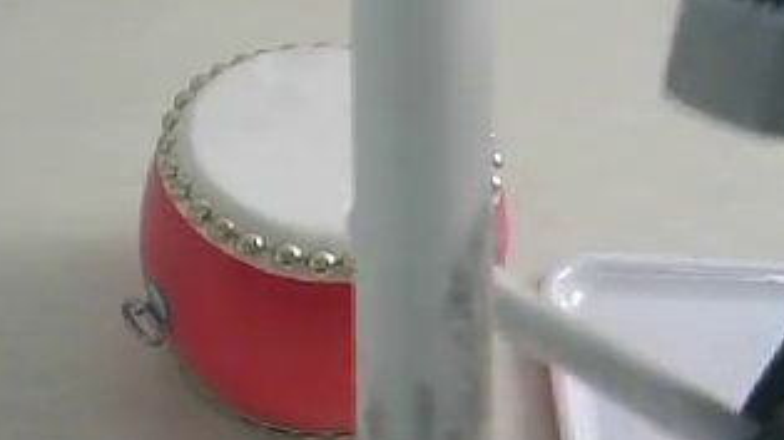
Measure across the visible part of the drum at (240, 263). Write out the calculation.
Actual size ≈ 13.1 cm
Opposite edges: (240, 58), (240, 416)
Size in the image = 416 - 58 = 358 px
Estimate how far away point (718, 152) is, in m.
0.617
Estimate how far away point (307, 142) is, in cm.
42.5
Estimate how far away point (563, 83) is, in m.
0.641
